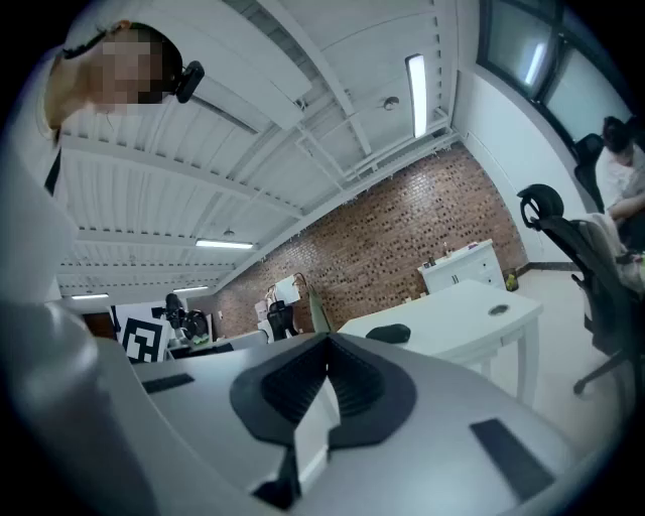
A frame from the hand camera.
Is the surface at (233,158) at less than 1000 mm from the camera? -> no
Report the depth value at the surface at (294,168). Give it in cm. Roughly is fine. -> 210 cm
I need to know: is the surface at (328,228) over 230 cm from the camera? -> yes
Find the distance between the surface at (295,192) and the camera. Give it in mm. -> 2635 mm
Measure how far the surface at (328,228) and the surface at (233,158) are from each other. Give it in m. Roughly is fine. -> 1.91 m
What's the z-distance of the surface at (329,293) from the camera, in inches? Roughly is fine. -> 112 in
